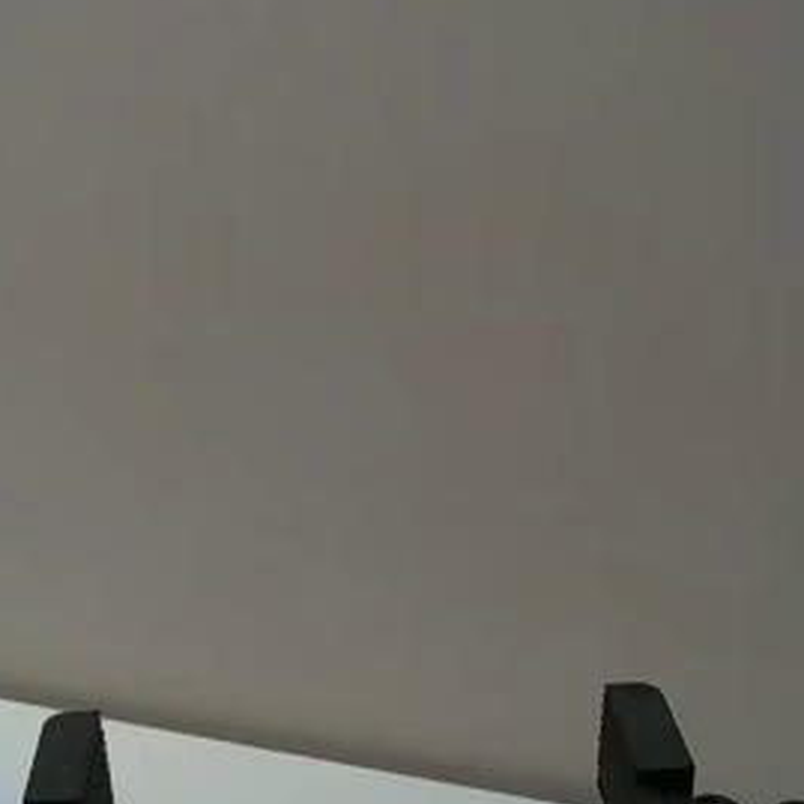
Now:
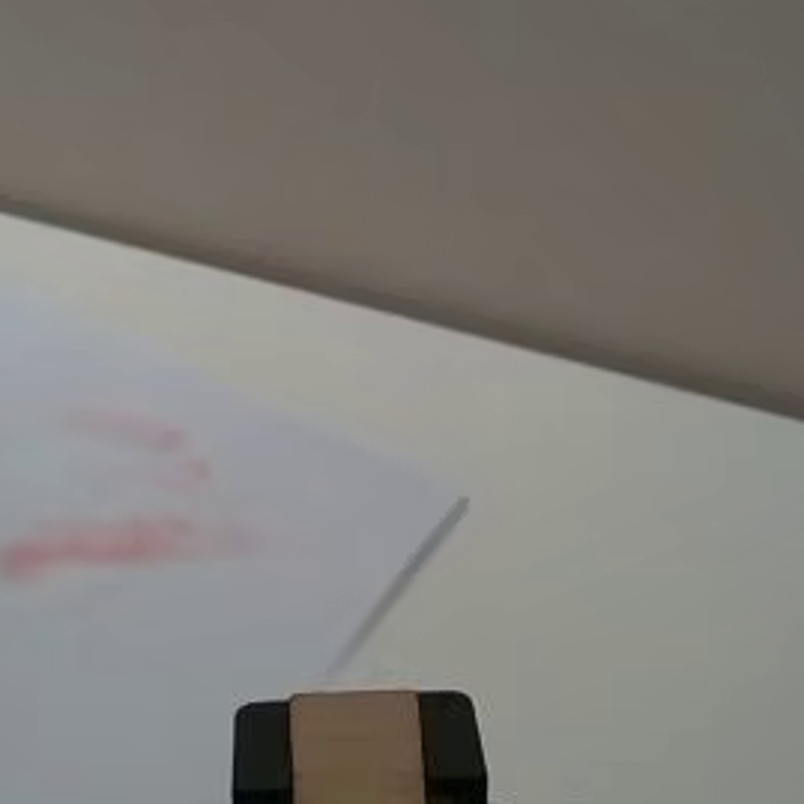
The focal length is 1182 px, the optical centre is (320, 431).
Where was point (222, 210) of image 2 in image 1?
[137, 671]
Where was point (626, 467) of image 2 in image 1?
out of view
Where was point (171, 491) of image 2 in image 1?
out of view
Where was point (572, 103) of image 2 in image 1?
[425, 570]
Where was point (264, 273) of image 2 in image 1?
[177, 723]
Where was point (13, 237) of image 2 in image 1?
out of view
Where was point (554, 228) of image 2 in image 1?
[424, 670]
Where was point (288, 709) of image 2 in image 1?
on the gripper
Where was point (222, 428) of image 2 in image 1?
out of view
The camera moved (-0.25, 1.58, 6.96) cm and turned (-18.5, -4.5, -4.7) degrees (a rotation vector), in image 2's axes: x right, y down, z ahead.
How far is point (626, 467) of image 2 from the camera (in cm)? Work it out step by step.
Match in image 1: out of view, so can't triangulate
Depth by eye ≈ 37.0 cm
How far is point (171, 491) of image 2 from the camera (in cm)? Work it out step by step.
Match in image 1: out of view, so can't triangulate
Depth by eye ≈ 35.7 cm
